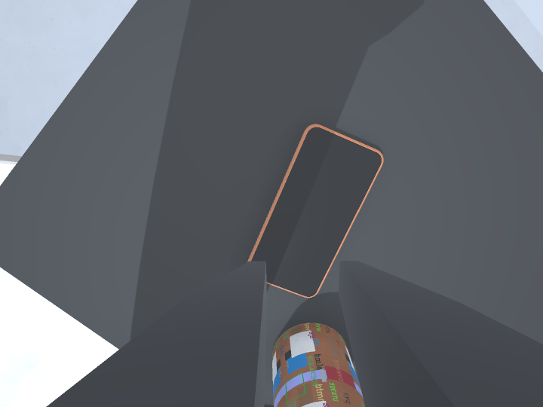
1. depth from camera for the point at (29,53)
about 1052 mm
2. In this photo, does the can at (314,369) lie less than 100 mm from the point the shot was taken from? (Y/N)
N
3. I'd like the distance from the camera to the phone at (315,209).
about 303 mm
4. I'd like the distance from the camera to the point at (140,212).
about 309 mm
